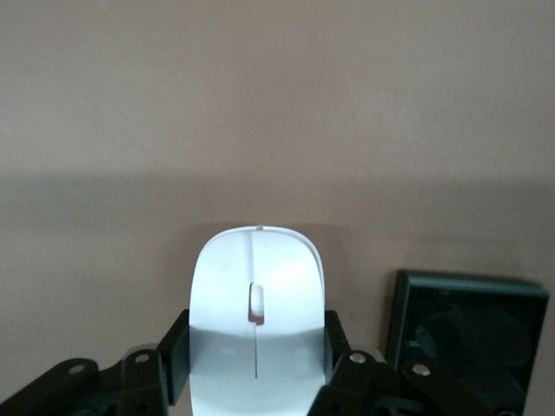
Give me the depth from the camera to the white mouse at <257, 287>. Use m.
around 0.143 metres
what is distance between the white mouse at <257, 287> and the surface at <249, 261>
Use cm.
around 1.2 centimetres
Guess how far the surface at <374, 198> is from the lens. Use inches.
around 6.8 inches
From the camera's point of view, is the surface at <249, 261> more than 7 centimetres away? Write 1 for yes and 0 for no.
1
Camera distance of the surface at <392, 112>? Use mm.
around 168 millimetres
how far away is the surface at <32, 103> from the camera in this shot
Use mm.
around 169 millimetres
